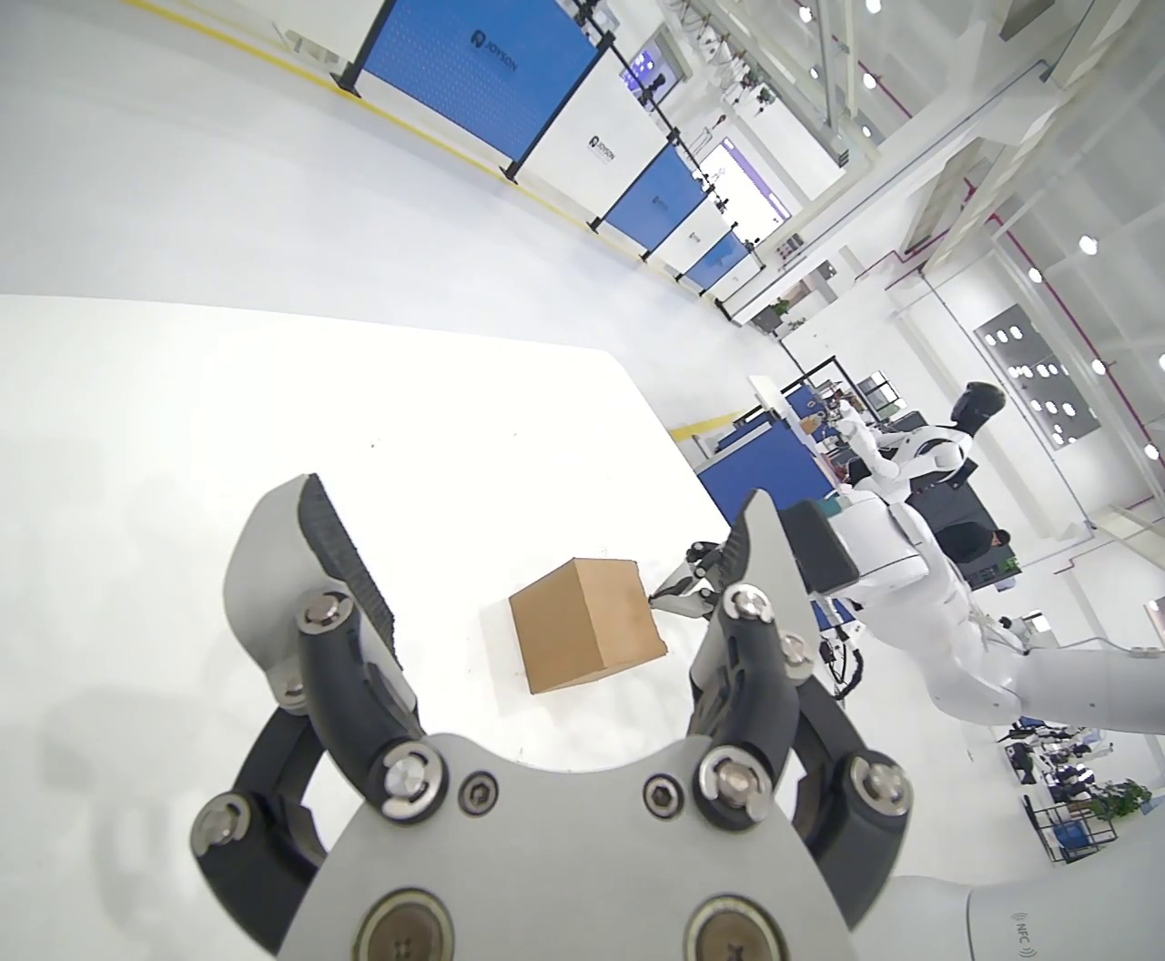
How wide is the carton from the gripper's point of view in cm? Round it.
11 centimeters
